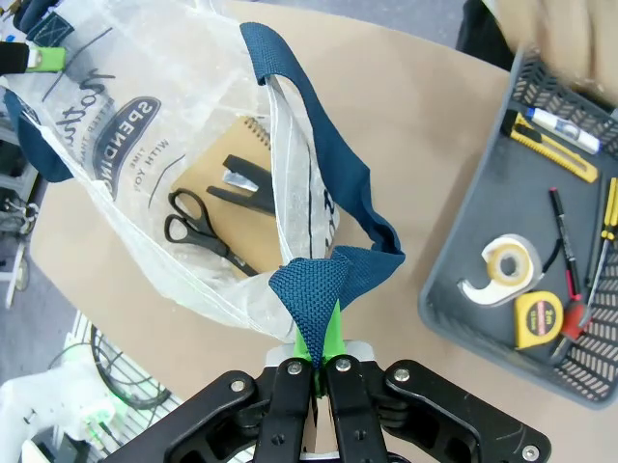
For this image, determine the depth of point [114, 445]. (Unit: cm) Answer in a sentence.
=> The range from the camera to point [114, 445] is 59.9 cm.
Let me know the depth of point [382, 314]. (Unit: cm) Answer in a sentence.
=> The distance between the lens and point [382, 314] is 39.6 cm.
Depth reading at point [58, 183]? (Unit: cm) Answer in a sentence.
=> Seen from the camera, point [58, 183] lies at a depth of 56.6 cm.
